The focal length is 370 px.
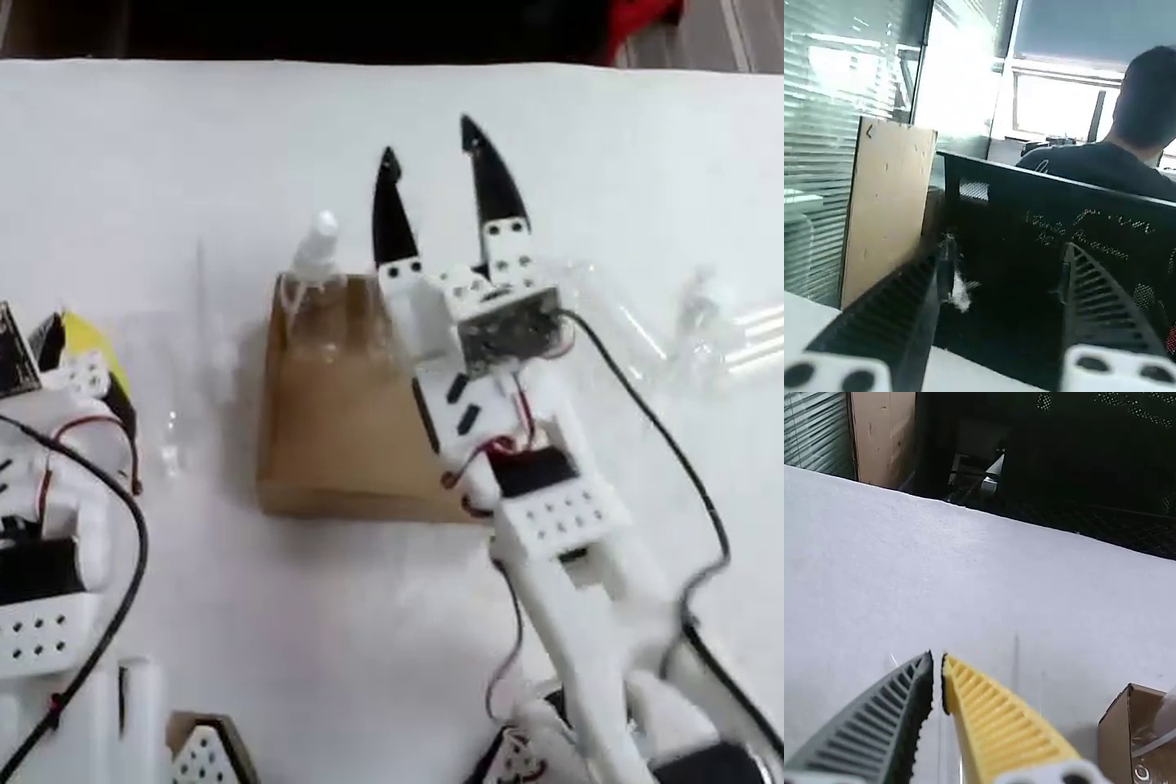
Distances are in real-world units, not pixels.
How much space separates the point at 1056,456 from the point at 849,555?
0.409m

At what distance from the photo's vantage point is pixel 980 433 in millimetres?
1610

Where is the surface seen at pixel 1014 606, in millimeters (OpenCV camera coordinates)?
(32, 17, 347)

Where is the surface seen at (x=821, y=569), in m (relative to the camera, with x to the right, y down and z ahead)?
(-0.148, -0.017, 0.339)

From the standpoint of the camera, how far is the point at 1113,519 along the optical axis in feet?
2.092

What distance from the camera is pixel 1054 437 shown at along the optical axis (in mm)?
601

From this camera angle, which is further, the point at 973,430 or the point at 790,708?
the point at 973,430

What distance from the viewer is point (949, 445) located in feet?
5.416

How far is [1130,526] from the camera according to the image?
63.5 cm

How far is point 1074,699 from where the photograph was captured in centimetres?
28.4

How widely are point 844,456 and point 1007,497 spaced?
0.557 meters

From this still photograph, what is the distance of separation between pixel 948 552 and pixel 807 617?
155 millimetres

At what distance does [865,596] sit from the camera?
1.063ft

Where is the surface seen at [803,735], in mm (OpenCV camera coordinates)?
(-112, 93, 229)

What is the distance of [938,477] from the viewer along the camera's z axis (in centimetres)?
170.1

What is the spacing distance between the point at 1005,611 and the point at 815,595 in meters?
0.169

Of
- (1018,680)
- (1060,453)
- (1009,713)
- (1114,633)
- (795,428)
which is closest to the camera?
(1009,713)

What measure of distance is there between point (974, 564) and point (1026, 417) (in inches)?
12.88

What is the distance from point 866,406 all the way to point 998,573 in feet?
2.753

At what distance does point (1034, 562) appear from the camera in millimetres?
400

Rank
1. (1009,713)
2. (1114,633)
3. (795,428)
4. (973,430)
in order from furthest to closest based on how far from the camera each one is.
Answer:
1. (973,430)
2. (795,428)
3. (1114,633)
4. (1009,713)
